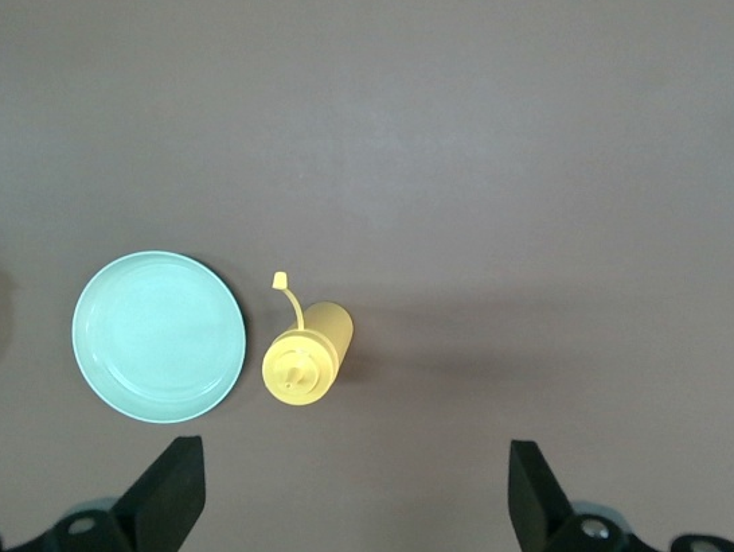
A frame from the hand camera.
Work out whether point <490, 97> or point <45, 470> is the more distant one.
Point <45, 470>.
